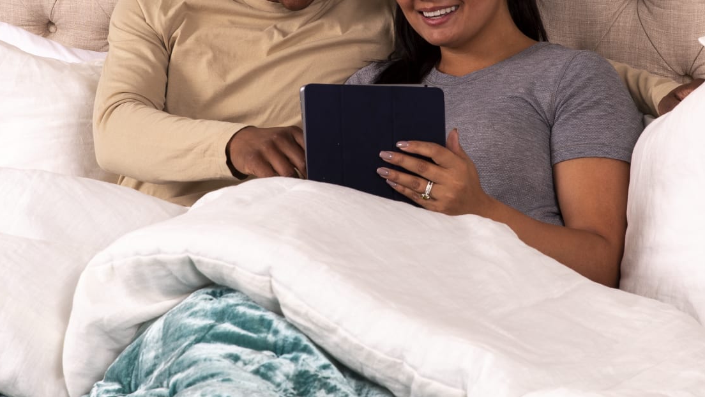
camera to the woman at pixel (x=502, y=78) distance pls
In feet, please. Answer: 7.8 feet
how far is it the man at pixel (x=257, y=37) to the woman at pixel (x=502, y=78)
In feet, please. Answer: 1.3 feet
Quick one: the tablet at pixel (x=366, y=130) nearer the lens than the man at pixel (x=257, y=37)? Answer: yes
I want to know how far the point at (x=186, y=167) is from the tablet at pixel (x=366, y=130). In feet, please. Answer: 1.2 feet
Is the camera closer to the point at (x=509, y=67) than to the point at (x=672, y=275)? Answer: no
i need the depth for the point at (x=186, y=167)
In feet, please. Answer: 7.9 feet
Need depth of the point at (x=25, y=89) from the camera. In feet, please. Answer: 8.6 feet
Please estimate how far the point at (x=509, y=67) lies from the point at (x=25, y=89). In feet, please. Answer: 2.5 feet
